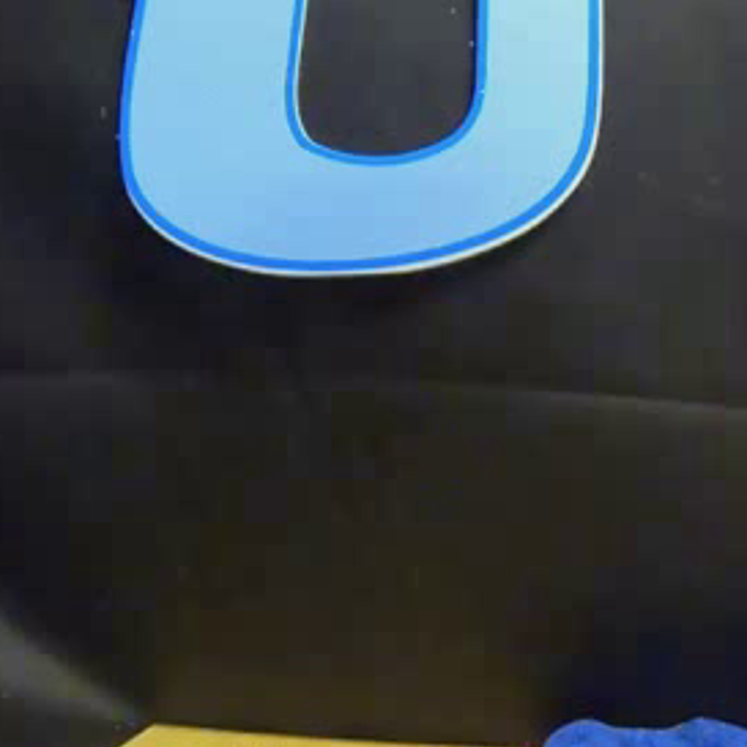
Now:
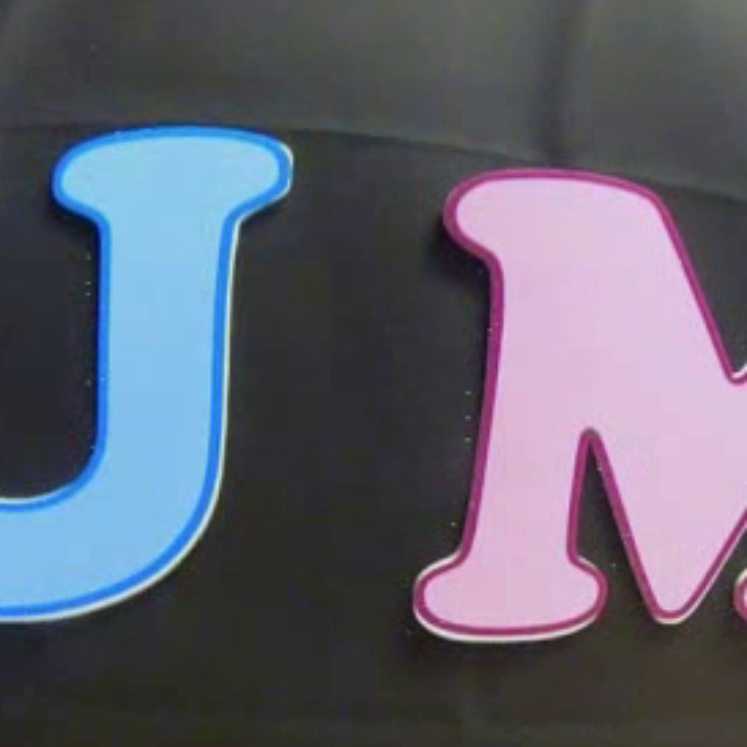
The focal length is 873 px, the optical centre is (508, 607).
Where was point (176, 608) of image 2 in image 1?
[535, 273]
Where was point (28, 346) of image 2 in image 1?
[398, 38]
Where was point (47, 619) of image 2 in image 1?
[403, 271]
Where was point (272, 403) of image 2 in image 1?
[644, 91]
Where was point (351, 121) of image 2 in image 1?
out of view
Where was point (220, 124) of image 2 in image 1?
out of view
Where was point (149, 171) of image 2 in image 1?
out of view
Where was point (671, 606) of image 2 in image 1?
out of view
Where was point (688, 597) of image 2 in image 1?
out of view
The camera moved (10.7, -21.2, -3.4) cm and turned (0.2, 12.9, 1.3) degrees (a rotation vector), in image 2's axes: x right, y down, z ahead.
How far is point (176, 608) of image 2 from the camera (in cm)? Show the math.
Match in image 1: (535, 273)
Lens distortion: too large to triangulate
Depth by eye ≈ 50.1 cm
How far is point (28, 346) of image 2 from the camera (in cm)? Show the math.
Match in image 1: (398, 38)
Lens distortion: too large to triangulate
Depth by eye ≈ 41.5 cm
